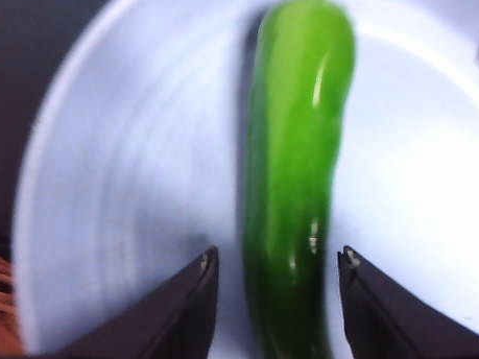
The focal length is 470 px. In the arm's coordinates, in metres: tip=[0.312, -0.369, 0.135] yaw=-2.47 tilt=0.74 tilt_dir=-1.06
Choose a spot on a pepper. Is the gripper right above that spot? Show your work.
Pepper: at (300, 178)
Going straight down, the gripper lands at: (276, 268)
Offset right in the image: about 0.006 m
Offset up in the image: about 0.026 m
Image right, in the arm's axes = (cos(yaw), sin(yaw)) = (cos(-2.47), sin(-2.47)) = (-0.783, -0.622)
Image up, in the arm's axes = (-sin(yaw), cos(yaw)) = (0.622, -0.783)
Move = offset right * image right + offset up * image up = 0.006 * (-0.783, -0.622) + 0.026 * (0.622, -0.783) = (0.011, -0.024) m
New position = tip + move = (0.312, -0.369) + (0.011, -0.024) = (0.323, -0.393) m
Length of the move = sqrt(0.011^2 + (-0.024)^2) = 0.026 m
Lined up (within 0.02 m)? 0.026 >= 0.02, so no
